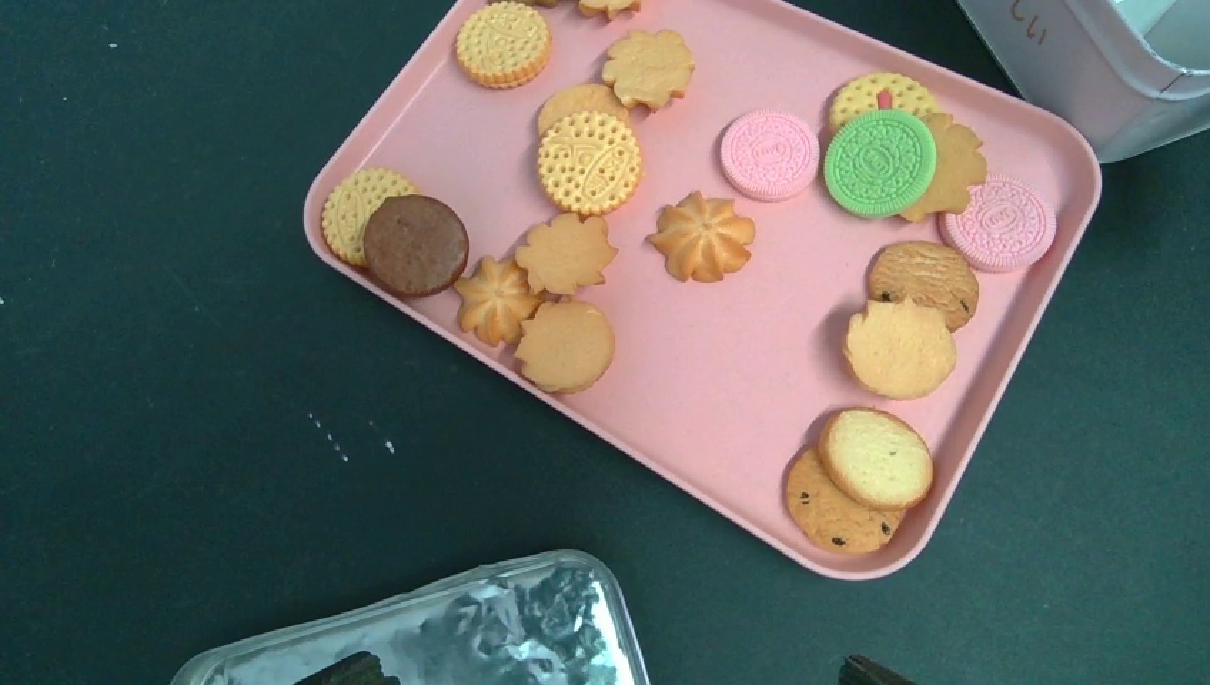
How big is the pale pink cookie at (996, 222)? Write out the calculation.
Physical size ≈ 3.6 cm
Edge pixels: (972, 198), (1035, 261)
Size in pixels = √((1035 − 972)² + (261 − 198)²) = 89 px
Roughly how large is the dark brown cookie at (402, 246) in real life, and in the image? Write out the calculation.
Physical size ≈ 4.3 cm
Edge pixels: (366, 251), (468, 239)
Size in pixels = √((468 − 366)² + (251 − 239)²) = 103 px
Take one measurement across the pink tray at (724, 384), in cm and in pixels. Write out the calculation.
Physical size ≈ 30.4 cm
Edge pixels: (399, 76), (1008, 380)
Size in pixels = √((1008 − 399)² + (380 − 76)²) = 681 px
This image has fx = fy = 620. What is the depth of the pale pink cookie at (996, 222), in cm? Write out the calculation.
Distance = focal length × physical size / size in pixels = 620 × 3.6 / 89 = 25.1 cm
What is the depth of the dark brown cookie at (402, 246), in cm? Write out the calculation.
Distance = focal length × physical size / size in pixels = 620 × 4.3 / 103 = 25.9 cm
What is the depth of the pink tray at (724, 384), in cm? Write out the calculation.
Distance = focal length × physical size / size in pixels = 620 × 30.4 / 681 = 27.7 cm
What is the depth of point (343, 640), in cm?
24.5
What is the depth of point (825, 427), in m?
0.240
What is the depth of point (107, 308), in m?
0.302
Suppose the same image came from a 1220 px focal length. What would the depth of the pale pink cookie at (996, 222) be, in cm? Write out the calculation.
Distance = focal length × physical size / size in pixels = 1220 × 3.6 / 89 = 49.3 cm
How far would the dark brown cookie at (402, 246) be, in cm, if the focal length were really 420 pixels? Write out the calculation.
Distance = focal length × physical size / size in pixels = 420 × 4.3 / 103 = 17.5 cm
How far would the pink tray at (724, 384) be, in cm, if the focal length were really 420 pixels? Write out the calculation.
Distance = focal length × physical size / size in pixels = 420 × 30.4 / 681 = 18.7 cm
